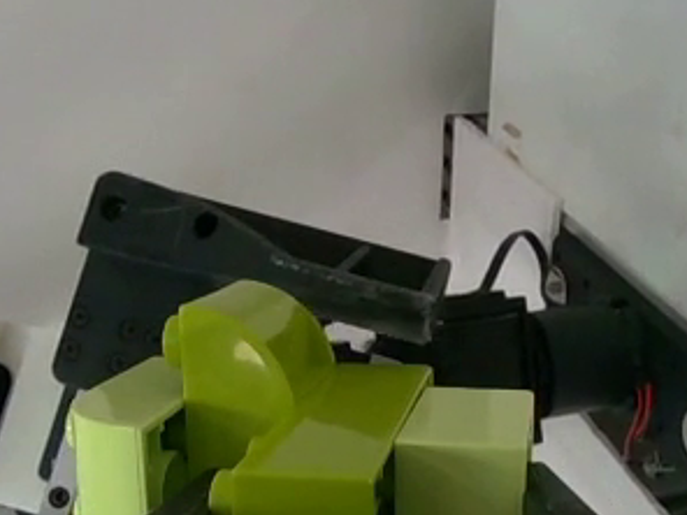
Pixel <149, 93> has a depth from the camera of 711 millimetres.
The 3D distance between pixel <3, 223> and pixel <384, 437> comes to 645 millimetres.
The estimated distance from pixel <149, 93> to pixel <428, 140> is 230 millimetres.
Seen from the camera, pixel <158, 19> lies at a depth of 692 millimetres.
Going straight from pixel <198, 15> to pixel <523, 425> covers 614 millimetres.
